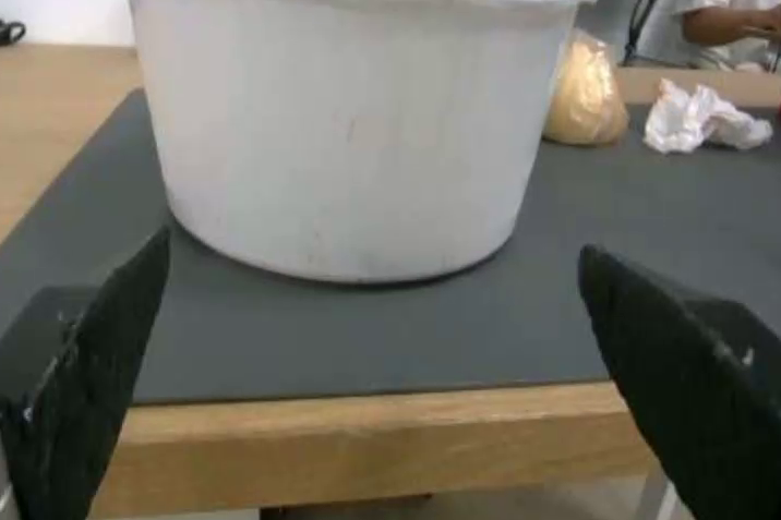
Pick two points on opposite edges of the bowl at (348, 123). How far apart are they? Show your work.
Actual size: about 17.6 cm
Edge pixels: (148, 106), (538, 140)
Size in pixels = sqrt((538 - 148)^2 + (140 - 106)^2) = 391 px
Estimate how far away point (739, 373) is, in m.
0.08
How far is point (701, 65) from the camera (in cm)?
181.2
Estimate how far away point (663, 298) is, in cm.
9.7
